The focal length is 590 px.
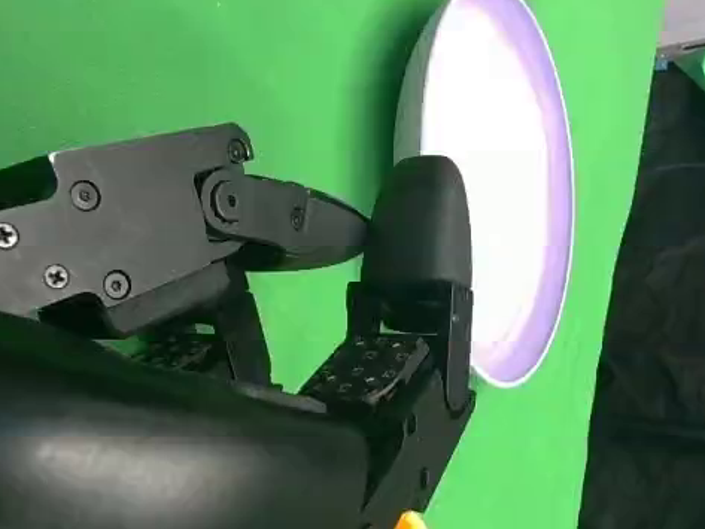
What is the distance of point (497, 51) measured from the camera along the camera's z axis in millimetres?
323

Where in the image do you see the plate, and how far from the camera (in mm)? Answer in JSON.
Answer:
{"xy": [491, 160], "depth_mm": 330}

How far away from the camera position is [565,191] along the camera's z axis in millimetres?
382

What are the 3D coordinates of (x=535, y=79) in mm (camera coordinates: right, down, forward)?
(109, -110, 351)

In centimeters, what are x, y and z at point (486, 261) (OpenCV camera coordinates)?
(7.6, -0.1, 33.1)

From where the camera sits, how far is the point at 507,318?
350 millimetres

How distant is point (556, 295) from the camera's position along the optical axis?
371 millimetres

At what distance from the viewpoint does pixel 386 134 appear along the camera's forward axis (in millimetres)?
268

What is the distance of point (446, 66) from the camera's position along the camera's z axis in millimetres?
283

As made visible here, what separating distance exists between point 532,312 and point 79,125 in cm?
29.4

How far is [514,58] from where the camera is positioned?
1.103ft

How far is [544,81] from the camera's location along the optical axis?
352 mm
